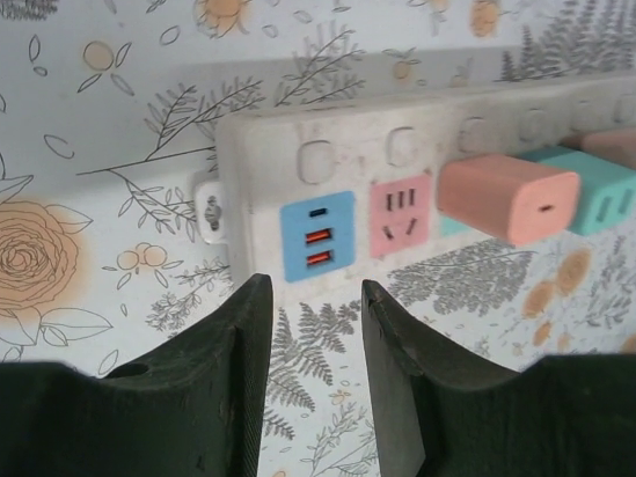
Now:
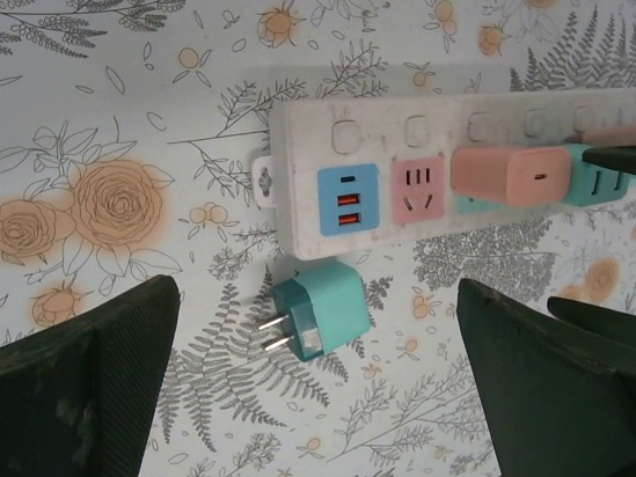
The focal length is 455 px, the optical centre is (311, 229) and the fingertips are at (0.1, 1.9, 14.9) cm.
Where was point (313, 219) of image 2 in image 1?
[276, 265]
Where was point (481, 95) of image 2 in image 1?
[476, 96]
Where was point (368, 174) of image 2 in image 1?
[343, 204]
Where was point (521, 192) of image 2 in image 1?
[524, 228]
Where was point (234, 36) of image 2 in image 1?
[162, 23]
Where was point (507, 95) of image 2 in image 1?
[506, 94]
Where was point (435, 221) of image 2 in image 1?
[417, 248]
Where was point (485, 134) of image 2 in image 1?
[478, 144]
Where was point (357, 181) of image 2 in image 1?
[329, 213]
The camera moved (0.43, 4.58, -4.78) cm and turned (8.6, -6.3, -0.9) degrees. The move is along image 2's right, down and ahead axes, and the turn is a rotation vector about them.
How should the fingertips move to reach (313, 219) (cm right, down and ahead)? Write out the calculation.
Same point in image 1: (276, 265)
Lens distortion: small
Corrected for the turn = (276, 265) rotated by (-8.6, 6.3, 0.9) degrees = (325, 335)
Shift in y = 335 - 219 = 116 px
Pixels from centre = 335 - 229 = 106 px
Depth = (focal length × move down - pixels from centre × move ahead) / shift = (455 × 4.58 - 106 × (-4.78)) / 116 = (2083.9 - (-506.68)) / 116 = 2590.58 / 116 = 22.3 cm
Right of the camera = (x - centre x) × depth / focal length = (313 - 311) × 22.3 / 455 = 0.1 cm
Down from the camera = (y - centre y) × depth / focal length = (219 - 229) × 22.3 / 455 = -0.5 cm
Offset = (right, down, depth) - fingertips = (0.1, -0.5, 22.3) - (0.1, 1.9, 14.9) = (0.0, -2.4, 7.4) cm
Would the fingertips close on that exact spot? no
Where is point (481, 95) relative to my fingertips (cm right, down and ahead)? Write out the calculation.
Same point in image 1: (476, 96)
Lens distortion: small
Corrected for the turn = (476, 96) rotated by (-8.6, 6.3, 0.9) degrees = (530, 166)
Shift in y = 166 - 95 = 71 px
Pixels from centre = 166 - 229 = -63 px
Depth = (focal length × move down - pixels from centre × move ahead) / shift = (455 × 4.58 - (-63) × (-4.78)) / 71 = (2083.9 - 301.14) / 71 = 1782.76 / 71 = 25.1 cm
Right of the camera = (x - centre x) × depth / focal length = (481 - 311) × 25.1 / 455 = 9.4 cm
Down from the camera = (y - centre y) × depth / focal length = (95 - 229) × 25.1 / 455 = -7.4 cm
Offset = (right, down, depth) - fingertips = (9.4, -7.4, 25.1) - (0.1, 1.9, 14.9) = (9.3, -9.3, 10.2) cm
Would the fingertips close on that exact spot? no
